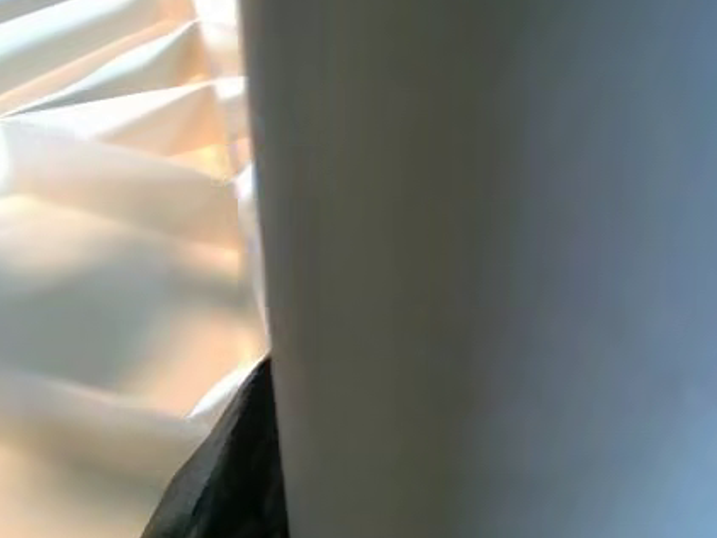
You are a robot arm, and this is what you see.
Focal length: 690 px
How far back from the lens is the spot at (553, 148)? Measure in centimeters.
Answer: 4.5 cm.
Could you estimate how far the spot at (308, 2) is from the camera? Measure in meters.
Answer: 0.048 m from the camera.
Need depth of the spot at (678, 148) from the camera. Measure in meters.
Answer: Somewhere near 0.043 m.
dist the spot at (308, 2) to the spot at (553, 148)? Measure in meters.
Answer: Roughly 0.020 m.
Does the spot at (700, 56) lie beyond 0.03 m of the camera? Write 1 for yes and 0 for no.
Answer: 1
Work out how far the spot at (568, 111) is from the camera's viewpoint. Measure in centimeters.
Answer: The spot at (568, 111) sits about 4.4 cm away.
